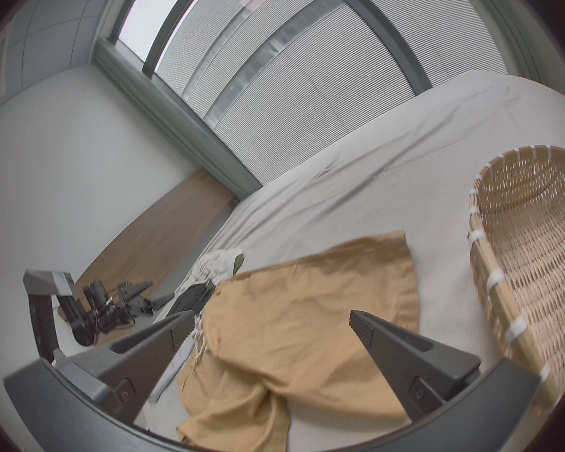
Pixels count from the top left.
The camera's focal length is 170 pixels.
extra camera distance pixel (225, 205) compared to pixel (306, 303) (inches): 45.8
sensor-to-pixel (377, 260) distance (inches): 8.2
pixel (337, 222) camera range (inches): 14.0
measured depth of pixel (171, 329) (inches): 2.4
depth at pixel (370, 165) (inches): 16.7
pixel (278, 219) depth value (inches): 23.2
est. distance pixel (225, 205) to pixel (306, 303) (inches): 51.5
